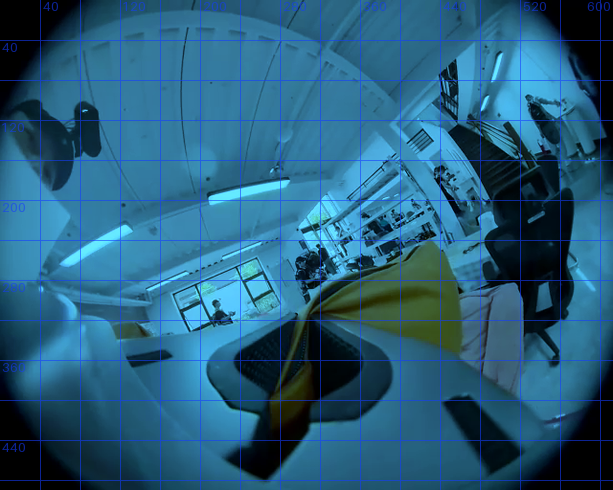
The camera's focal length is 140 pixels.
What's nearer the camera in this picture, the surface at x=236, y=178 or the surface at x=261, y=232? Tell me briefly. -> The surface at x=236, y=178 is closest.
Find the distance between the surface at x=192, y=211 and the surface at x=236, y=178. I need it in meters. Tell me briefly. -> Straight line: 0.85 m.
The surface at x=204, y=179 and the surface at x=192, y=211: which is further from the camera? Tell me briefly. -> The farther one is the surface at x=192, y=211.
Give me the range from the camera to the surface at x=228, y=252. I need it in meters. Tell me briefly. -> Depth: 3.70 m.
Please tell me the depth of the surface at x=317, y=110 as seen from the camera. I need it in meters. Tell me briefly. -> 1.39 m from the camera.
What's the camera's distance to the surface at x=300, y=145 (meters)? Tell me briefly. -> Roughly 1.87 m from the viewpoint.
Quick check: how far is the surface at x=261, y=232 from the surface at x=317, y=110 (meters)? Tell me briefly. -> I'd say 3.03 m.
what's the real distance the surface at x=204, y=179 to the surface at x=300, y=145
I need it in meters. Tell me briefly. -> Roughly 1.38 m.
